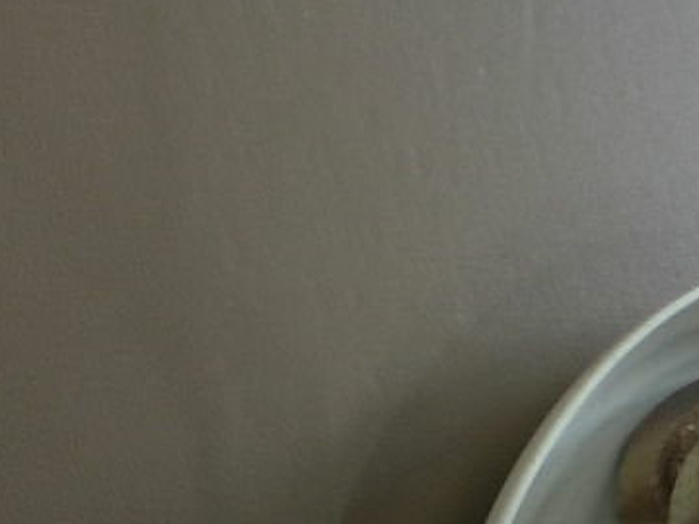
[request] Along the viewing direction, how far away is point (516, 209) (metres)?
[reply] About 0.202 m.
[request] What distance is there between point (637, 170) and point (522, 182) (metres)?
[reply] Somewhere around 0.032 m.
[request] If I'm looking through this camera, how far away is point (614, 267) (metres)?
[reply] Estimated at 0.209 m.
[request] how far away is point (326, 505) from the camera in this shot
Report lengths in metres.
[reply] The depth is 0.179 m.
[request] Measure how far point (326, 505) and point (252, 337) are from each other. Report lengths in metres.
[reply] Straight line: 0.036 m.
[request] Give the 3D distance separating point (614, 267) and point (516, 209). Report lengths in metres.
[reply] They're about 0.028 m apart.
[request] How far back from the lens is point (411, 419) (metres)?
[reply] Close to 0.187 m.
